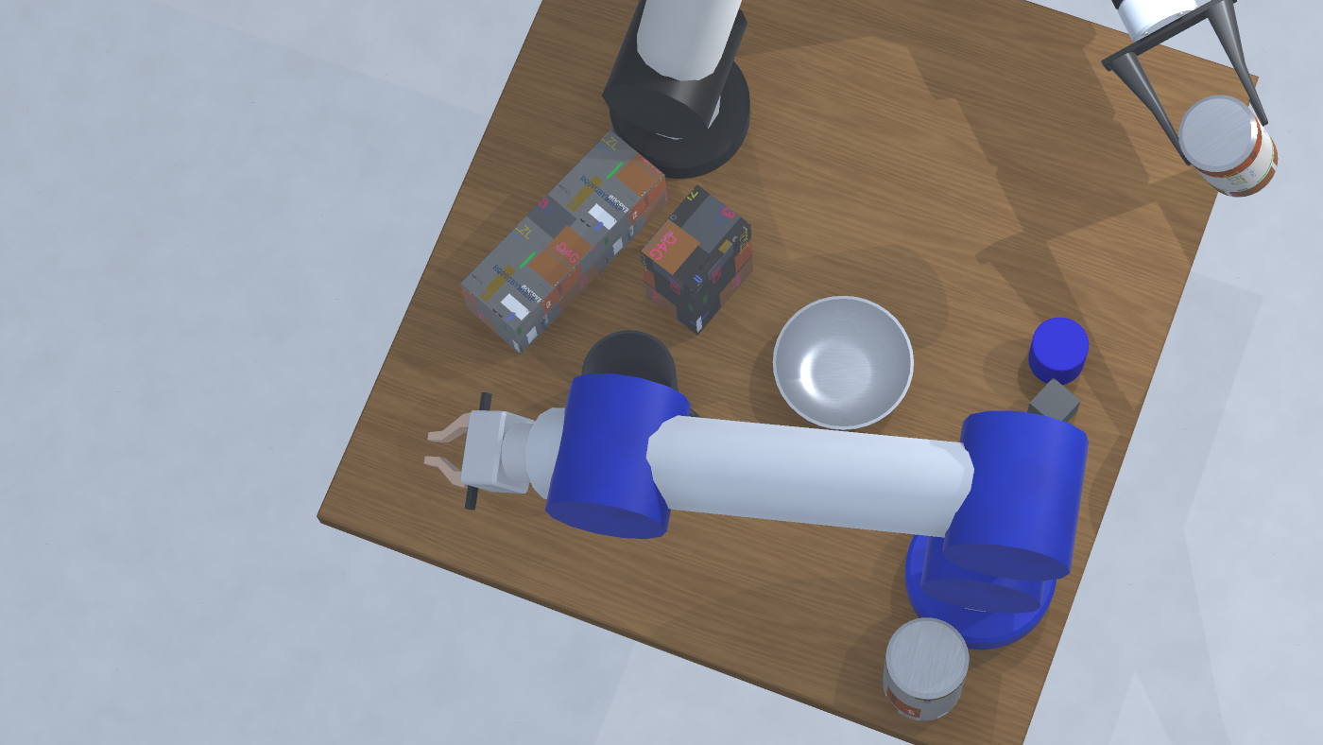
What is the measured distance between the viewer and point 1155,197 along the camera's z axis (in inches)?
108.13

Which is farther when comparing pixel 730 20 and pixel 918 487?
pixel 730 20

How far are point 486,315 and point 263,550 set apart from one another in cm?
101.9

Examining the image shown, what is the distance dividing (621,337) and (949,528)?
0.431m

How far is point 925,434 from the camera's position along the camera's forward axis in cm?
268.3

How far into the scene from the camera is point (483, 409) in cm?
252.5

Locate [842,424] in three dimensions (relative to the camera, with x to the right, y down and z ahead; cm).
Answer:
(17.2, 5.0, 266.9)

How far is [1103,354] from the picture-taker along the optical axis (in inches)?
106.27

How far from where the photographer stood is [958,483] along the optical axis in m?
2.329

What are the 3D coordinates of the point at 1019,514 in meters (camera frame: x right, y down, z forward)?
(0.293, 0.116, 2.299)

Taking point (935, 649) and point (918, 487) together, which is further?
point (935, 649)

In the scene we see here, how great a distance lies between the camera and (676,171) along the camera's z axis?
275.4 cm

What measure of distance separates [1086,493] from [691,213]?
45.8 cm

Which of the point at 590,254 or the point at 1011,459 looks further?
the point at 590,254

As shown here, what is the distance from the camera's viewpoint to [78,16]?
3863 millimetres

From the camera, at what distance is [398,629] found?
3574mm

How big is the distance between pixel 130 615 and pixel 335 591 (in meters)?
0.265
